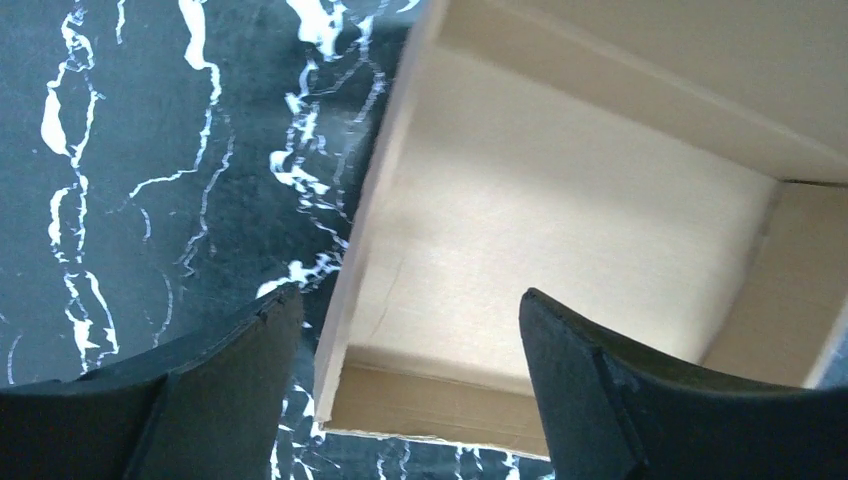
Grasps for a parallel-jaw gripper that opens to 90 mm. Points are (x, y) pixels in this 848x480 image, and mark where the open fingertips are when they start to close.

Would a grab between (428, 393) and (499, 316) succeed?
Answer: No

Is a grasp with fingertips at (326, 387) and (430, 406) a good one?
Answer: No

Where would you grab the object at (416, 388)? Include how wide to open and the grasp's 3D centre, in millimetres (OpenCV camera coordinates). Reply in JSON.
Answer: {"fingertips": [[345, 437], [414, 356]], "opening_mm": 60, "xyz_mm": [-20, 85, 241]}

